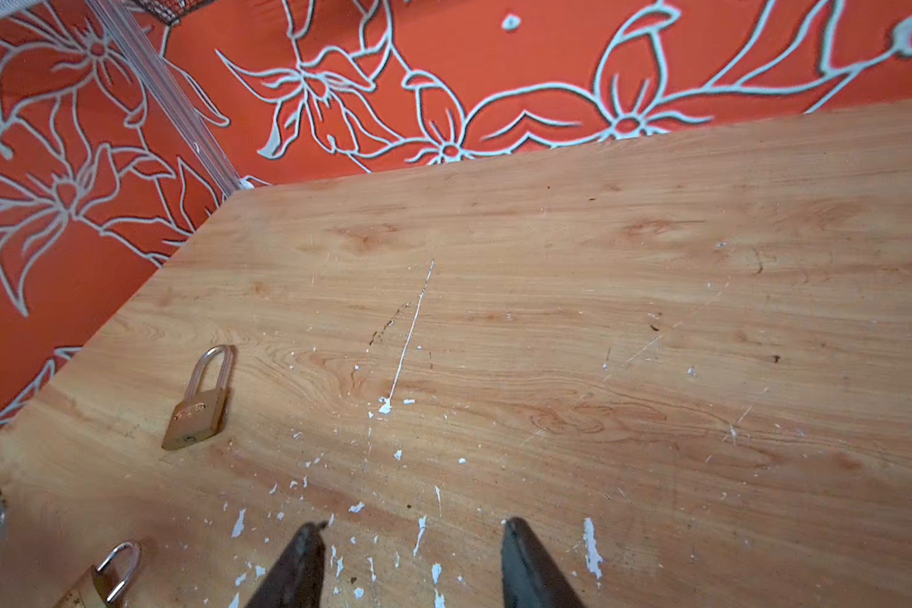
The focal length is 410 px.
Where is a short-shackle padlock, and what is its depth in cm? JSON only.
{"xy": [90, 606], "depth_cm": 30.5}
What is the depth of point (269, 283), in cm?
55.3
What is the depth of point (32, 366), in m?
0.62
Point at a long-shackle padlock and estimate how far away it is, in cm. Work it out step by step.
Position in the image: (199, 408)
Edges: (187, 446), (227, 344)
Span in pixels = √((227 - 187)² + (446 - 344)²) = 110 px
True span ≈ 11.6 cm
Distance = focal length × true span / span in pixels = 410 × 11.6 / 110 = 43.2 cm
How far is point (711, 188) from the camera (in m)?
0.37
